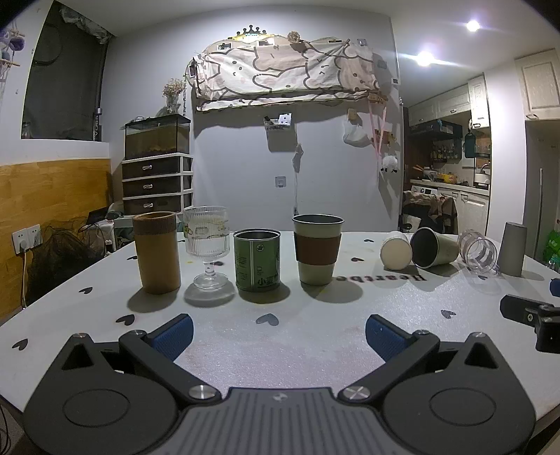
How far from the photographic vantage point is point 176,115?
3.271 feet

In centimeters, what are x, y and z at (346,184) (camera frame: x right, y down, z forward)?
(33.6, -35.6, 124.6)

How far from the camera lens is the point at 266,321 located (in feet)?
0.997

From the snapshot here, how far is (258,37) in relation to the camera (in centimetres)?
100.3

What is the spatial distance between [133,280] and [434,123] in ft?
10.324

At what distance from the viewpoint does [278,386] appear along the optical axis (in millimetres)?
202

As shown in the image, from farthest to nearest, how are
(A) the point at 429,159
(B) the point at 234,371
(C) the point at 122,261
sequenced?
(A) the point at 429,159 → (C) the point at 122,261 → (B) the point at 234,371

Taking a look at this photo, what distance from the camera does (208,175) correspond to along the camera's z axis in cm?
124.8

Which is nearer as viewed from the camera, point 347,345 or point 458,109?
point 347,345

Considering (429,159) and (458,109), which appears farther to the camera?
(429,159)

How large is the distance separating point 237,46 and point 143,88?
0.565 metres

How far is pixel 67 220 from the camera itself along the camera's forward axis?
2.967 feet

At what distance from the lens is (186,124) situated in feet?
3.628

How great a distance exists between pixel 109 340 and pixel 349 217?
1.225 metres

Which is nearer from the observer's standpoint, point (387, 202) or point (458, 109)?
point (387, 202)

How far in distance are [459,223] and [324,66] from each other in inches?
72.13

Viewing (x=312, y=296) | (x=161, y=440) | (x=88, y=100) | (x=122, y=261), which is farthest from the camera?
(x=88, y=100)

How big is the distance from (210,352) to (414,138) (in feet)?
12.034

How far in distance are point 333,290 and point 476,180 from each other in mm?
2232

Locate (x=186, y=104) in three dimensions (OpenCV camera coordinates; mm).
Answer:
(-482, -781, 1126)

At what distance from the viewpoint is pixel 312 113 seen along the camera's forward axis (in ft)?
3.738

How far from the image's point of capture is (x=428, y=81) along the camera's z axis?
1.755 metres

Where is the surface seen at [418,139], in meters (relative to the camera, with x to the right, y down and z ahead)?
(1.867, -1.568, 2.908)
